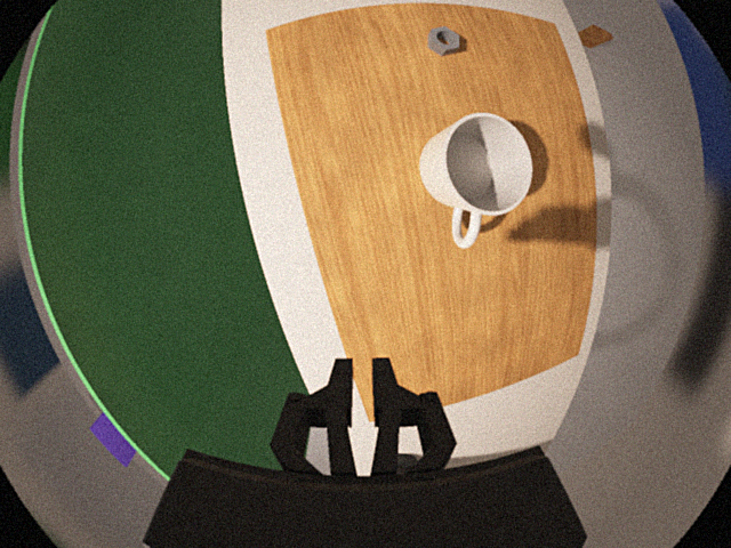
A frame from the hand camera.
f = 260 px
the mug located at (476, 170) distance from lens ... 9.8 in.
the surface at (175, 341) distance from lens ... 15.5 in.
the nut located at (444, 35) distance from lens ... 7.5 in.
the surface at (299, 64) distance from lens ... 8.2 in.
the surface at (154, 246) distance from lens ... 14.8 in.
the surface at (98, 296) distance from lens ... 9.1 in.
